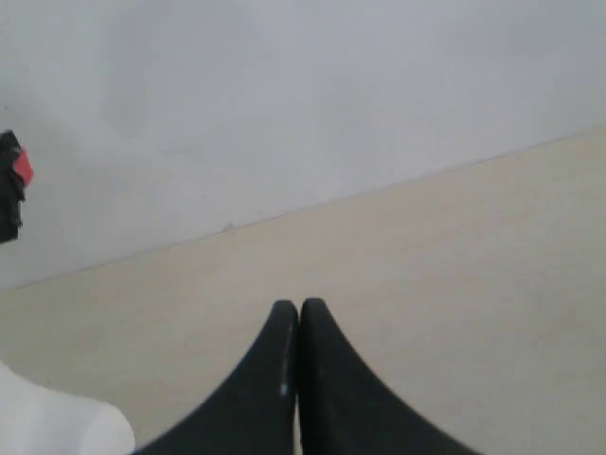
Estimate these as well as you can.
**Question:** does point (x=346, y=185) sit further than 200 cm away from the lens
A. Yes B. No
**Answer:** B

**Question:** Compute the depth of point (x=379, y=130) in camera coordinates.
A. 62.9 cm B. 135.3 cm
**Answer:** A

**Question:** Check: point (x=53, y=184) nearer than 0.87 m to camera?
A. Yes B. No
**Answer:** A

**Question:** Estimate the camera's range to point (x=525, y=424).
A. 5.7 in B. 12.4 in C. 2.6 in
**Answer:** B

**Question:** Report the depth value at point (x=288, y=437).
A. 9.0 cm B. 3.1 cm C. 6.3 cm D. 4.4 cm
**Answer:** C

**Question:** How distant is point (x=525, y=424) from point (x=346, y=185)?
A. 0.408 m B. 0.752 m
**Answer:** A

